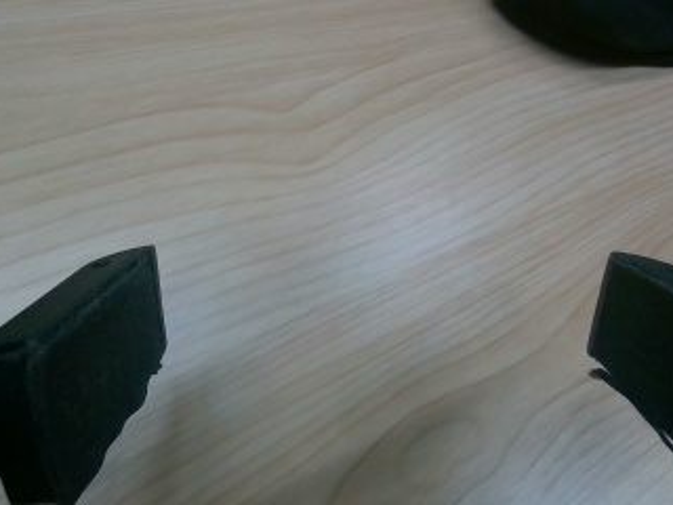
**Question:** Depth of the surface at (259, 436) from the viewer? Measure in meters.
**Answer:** 0.106

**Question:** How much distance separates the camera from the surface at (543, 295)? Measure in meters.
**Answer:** 0.140

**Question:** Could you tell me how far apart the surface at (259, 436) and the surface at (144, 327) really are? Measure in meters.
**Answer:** 0.041

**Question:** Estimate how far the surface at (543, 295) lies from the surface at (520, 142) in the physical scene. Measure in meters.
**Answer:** 0.067

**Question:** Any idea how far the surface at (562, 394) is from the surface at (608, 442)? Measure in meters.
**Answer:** 0.016

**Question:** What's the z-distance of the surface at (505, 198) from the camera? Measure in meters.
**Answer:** 0.159

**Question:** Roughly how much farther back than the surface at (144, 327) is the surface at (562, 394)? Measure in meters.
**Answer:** 0.042

